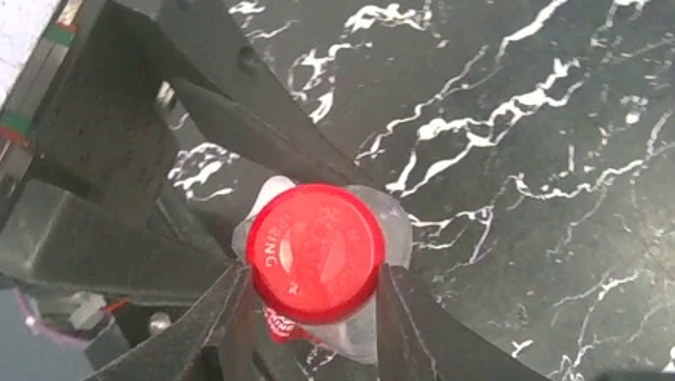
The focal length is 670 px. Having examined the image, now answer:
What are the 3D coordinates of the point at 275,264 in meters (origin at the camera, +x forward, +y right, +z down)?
(0.147, -0.014, 0.016)

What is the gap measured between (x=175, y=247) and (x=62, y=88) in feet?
0.17

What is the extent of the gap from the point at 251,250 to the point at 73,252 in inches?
1.69

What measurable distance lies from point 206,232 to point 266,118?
34.8cm

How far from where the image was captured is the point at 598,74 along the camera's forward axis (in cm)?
44.4

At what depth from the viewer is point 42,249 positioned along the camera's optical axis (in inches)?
5.76

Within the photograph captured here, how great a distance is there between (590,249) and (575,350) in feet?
0.21

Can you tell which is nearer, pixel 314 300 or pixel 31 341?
pixel 314 300

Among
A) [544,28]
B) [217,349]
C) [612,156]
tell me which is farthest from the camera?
[544,28]

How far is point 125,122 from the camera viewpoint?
7.54 inches

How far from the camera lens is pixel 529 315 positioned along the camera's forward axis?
17.08 inches

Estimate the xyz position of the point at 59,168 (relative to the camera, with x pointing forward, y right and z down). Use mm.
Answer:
(169, -71, -5)

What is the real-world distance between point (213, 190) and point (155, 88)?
344 millimetres

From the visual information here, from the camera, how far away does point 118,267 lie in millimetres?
171

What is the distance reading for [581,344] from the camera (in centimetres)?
41.9

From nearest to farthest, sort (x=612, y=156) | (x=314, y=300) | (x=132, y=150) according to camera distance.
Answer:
(x=314, y=300) → (x=132, y=150) → (x=612, y=156)

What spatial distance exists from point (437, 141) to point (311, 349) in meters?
0.18

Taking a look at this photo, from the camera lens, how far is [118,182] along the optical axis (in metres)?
0.20

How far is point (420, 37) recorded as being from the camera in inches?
19.49

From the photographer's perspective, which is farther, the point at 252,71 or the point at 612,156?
the point at 612,156

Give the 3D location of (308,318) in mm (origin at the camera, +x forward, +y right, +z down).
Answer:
(146, -7, 28)

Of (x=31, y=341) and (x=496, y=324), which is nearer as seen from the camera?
(x=496, y=324)

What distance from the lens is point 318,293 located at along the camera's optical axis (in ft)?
0.47
